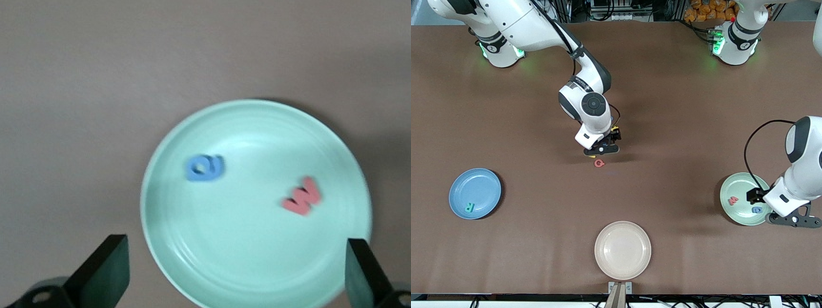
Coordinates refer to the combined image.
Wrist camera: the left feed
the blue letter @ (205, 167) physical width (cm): 2.4
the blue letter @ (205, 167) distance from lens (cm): 33.8
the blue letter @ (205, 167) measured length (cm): 3.5
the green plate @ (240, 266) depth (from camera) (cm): 34.7
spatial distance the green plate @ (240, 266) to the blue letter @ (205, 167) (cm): 10.0
